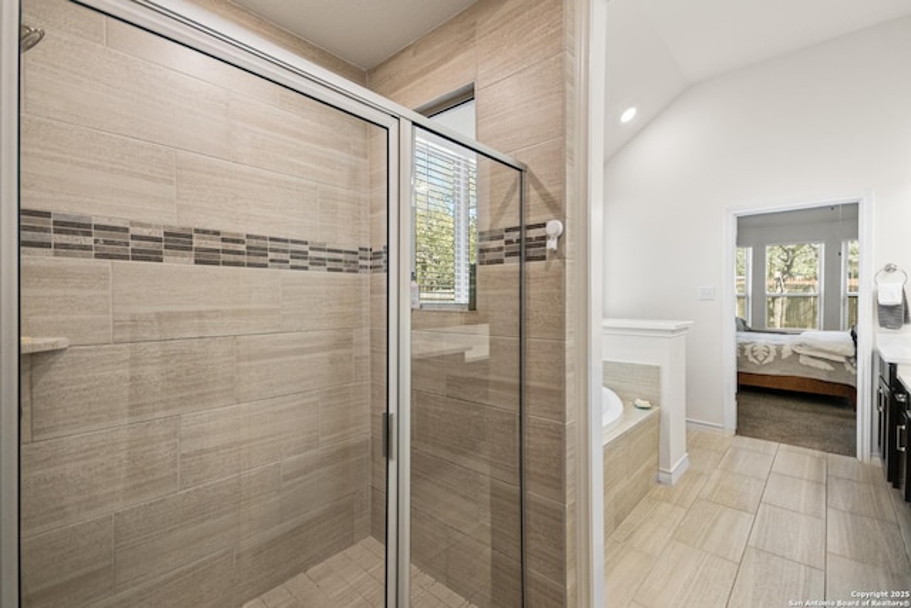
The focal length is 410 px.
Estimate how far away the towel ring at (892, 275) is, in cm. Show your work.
Edges: (873, 276), (908, 276)
Physical size ≈ 24.2 cm
Size in the image = 908 - 873 = 35 px
Distance = focal length * physical size / size in the image = 410 * 24.2 / 35 = 283.5 cm
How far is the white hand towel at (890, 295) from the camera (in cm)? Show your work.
Edges: (876, 293), (903, 293)
Physical size ≈ 18.3 cm
Size in the image = 903 - 876 = 27 px
Distance = focal length * physical size / size in the image = 410 * 18.3 / 27 = 277.9 cm
